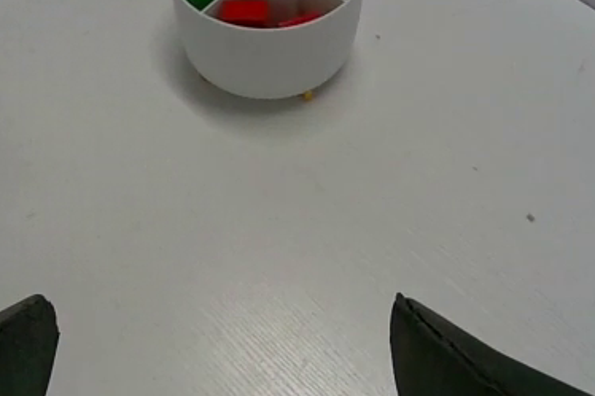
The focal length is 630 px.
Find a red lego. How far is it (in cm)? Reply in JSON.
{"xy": [250, 11], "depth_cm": 44.1}
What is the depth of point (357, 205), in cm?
47.2
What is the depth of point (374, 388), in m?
0.408
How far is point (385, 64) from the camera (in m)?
0.535
